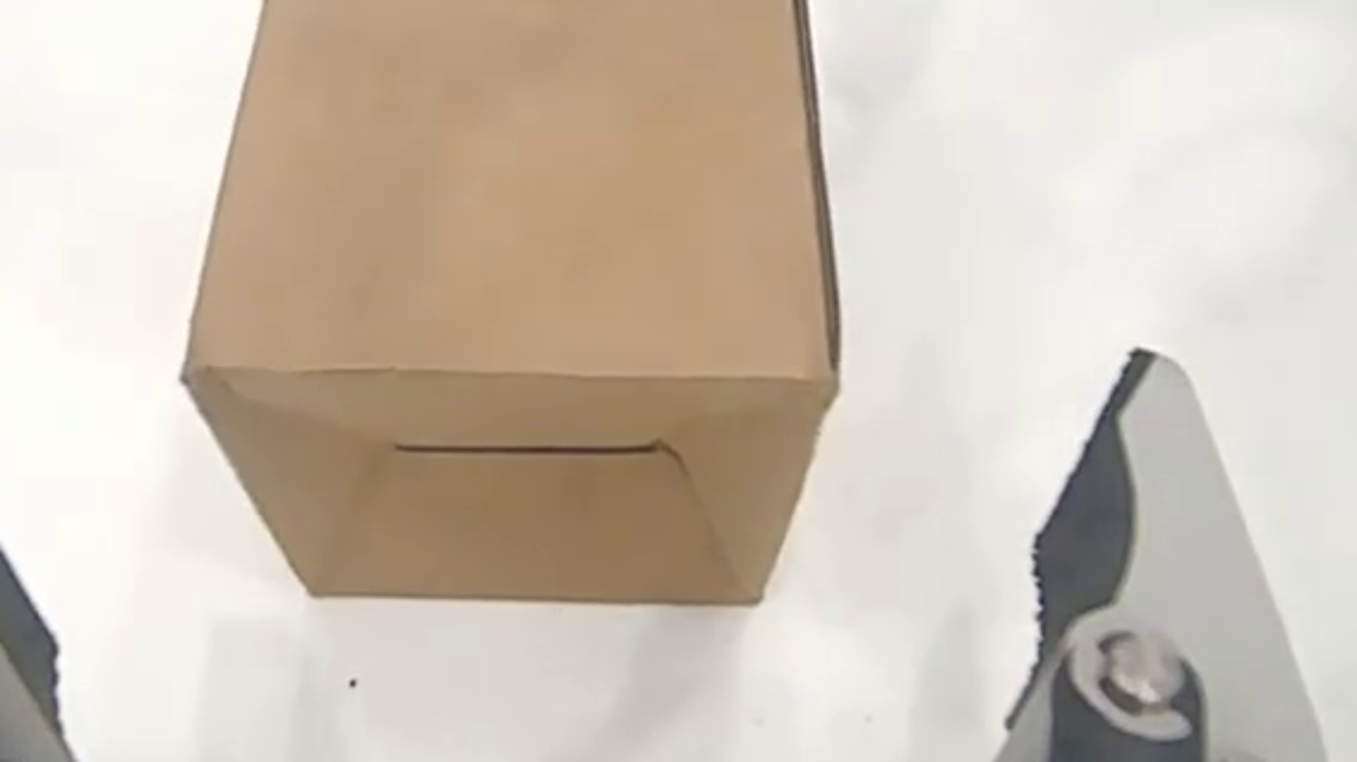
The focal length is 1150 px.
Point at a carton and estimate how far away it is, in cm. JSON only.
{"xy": [528, 219], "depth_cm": 14.2}
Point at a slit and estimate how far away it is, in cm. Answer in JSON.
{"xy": [533, 449], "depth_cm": 15.1}
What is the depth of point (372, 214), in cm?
14.5
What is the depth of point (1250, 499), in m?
0.206
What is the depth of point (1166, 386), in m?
0.110
